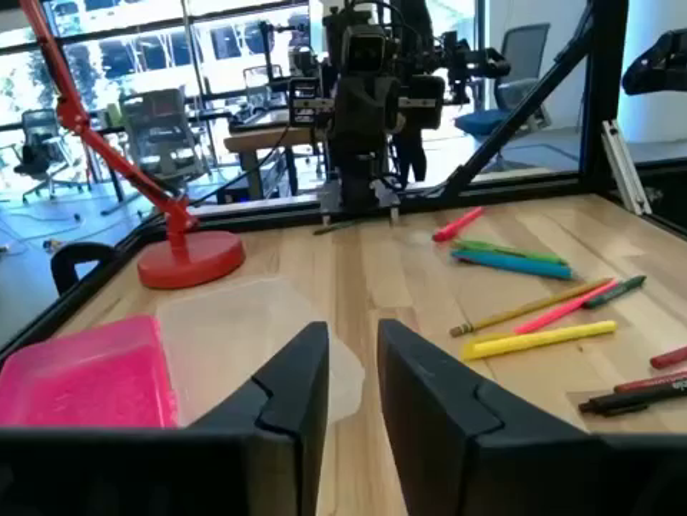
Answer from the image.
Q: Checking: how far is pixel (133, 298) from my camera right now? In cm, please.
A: ~56.4 centimetres.
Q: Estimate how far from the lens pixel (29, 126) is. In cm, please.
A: ~412.4 centimetres.
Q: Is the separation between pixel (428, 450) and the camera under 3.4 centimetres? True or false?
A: False.
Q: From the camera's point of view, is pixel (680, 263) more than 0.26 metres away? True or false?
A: True.
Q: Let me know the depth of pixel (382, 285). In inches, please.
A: ~20.3 inches.
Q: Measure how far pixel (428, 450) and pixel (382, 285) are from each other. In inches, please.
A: ~17.4 inches.
